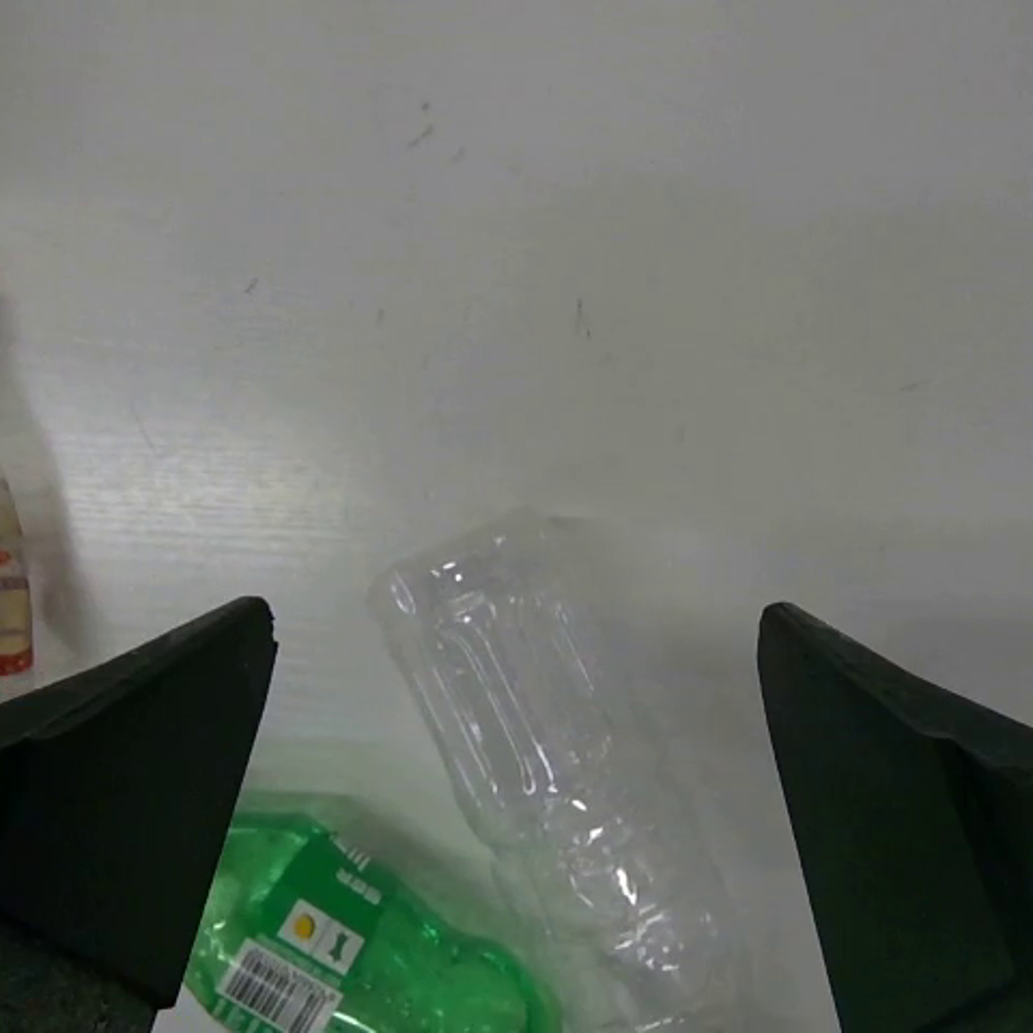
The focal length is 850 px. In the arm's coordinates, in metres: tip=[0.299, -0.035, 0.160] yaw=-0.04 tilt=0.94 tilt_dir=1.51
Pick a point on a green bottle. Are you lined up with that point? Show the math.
Green bottle: at (317, 941)
Going straight down, the gripper lands at: (518, 593)
Error right in the picture ~ -0.055 m
Error up in the picture ~ -0.095 m
Picture right, in the arm's axes = (cos(yaw), sin(yaw)) = (cos(-0.04), sin(-0.04)) = (0.999, -0.040)
Picture up, in the arm's axes = (-sin(yaw), cos(yaw)) = (0.040, 0.999)
Move = error right * picture right + error up * picture up = -0.055 * (0.999, -0.040) + (-0.095) * (0.040, 0.999) = (-0.059, -0.093) m
Goal = tip + move = (0.299, -0.035) + (-0.059, -0.093) = (0.240, -0.128) m
Distance to move = sqrt((-0.059)**2 + (-0.093)**2) = 0.110 m
Lined up (within 0.02 m)? 0.110 >= 0.02, so no
